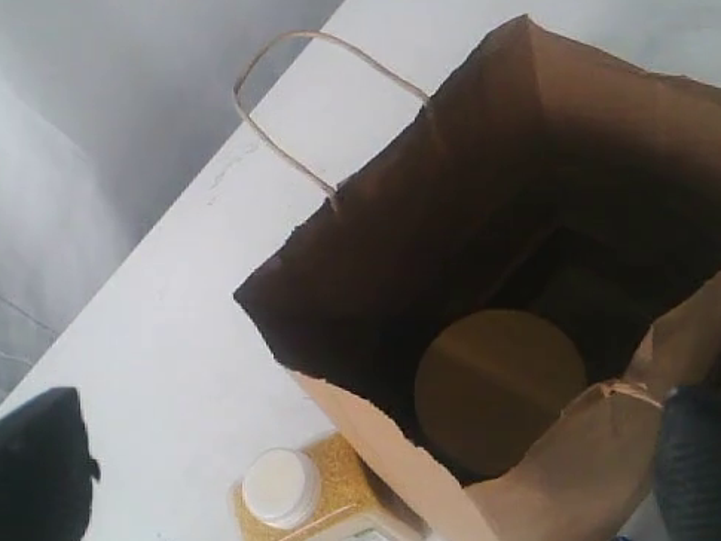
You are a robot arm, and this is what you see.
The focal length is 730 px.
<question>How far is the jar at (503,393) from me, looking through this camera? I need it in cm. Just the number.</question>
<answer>39.2</answer>
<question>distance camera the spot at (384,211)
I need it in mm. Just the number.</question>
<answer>387</answer>
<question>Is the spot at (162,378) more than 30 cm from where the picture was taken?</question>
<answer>Yes.</answer>
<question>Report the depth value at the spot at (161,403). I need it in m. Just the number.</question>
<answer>0.659</answer>
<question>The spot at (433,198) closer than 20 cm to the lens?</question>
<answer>No.</answer>
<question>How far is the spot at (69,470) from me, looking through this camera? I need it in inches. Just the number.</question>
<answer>4.4</answer>
